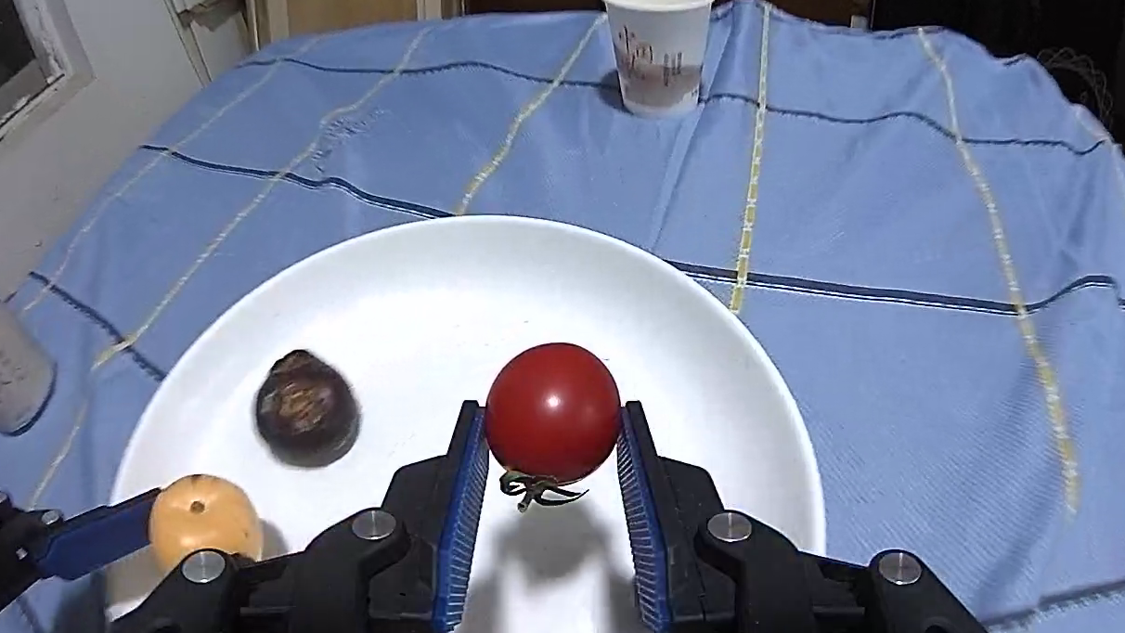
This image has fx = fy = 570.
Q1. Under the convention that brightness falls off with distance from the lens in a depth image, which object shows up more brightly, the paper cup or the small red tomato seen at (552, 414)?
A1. the small red tomato

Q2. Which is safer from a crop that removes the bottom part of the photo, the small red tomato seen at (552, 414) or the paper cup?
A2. the paper cup

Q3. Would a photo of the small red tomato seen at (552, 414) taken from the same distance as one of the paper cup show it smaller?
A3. yes

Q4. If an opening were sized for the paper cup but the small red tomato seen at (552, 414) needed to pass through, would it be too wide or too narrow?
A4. too wide

